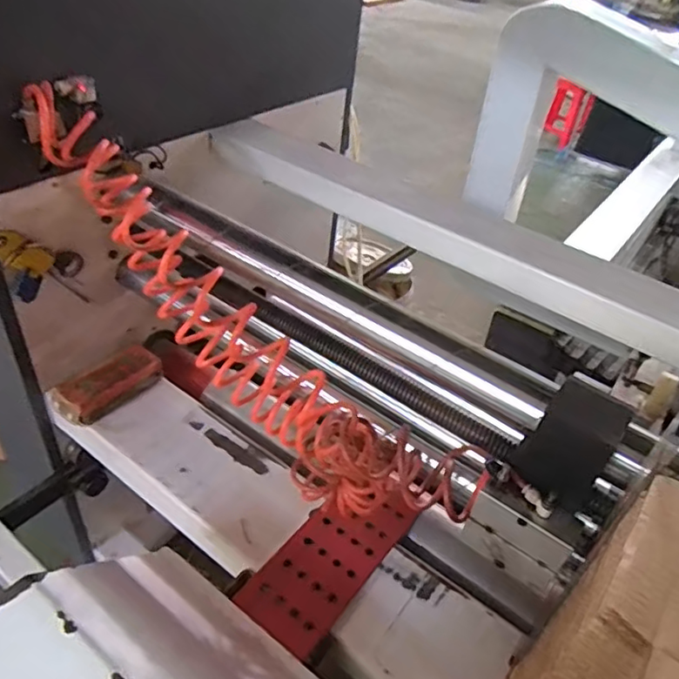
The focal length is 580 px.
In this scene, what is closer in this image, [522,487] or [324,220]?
[522,487]

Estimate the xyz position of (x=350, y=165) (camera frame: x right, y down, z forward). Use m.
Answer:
(0.024, -0.381, 1.271)

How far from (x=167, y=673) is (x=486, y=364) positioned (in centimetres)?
44.3

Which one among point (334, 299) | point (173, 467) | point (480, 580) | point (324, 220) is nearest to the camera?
point (334, 299)

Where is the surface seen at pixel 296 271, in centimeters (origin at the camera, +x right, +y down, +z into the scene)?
(-5.4, -8.6, 73.1)

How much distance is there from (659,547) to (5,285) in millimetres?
854

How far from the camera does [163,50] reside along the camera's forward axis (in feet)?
3.105

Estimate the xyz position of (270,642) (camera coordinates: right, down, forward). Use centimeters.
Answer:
(-8.2, 36.1, 69.0)

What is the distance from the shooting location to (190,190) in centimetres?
100.1

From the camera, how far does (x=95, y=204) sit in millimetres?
732

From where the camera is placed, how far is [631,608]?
35.2 cm

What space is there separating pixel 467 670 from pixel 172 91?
99.0 centimetres

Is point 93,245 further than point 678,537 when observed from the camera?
Yes

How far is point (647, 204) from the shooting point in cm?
206.6

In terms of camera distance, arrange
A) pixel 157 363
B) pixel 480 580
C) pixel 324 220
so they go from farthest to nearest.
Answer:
pixel 324 220 > pixel 157 363 > pixel 480 580

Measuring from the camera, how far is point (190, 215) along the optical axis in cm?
80.8

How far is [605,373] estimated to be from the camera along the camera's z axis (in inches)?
55.67

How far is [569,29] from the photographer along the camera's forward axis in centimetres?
156.8

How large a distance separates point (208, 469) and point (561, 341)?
0.982 meters

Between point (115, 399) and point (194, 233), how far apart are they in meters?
0.344

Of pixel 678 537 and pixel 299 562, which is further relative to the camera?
pixel 299 562

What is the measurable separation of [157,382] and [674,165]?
7.504 feet

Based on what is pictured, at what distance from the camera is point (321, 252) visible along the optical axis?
1.437 m
